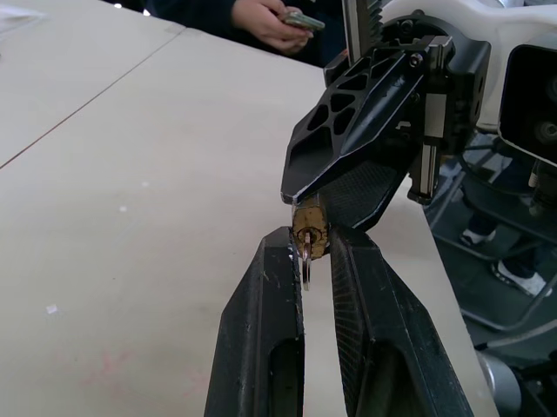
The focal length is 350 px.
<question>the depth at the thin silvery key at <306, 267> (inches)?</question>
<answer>Somewhere near 3.8 in.</answer>
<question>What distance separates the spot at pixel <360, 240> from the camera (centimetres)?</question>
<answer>I'd estimate 8.4 cm.</answer>
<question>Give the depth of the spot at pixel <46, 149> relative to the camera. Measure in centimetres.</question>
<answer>27.2 cm, roughly.</answer>
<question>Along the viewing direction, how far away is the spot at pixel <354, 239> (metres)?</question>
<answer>Looks like 0.084 m.</answer>
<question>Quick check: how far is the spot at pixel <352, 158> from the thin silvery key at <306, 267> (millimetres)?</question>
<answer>About 33 mm.</answer>
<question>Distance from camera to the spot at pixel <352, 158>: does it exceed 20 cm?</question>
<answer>No</answer>
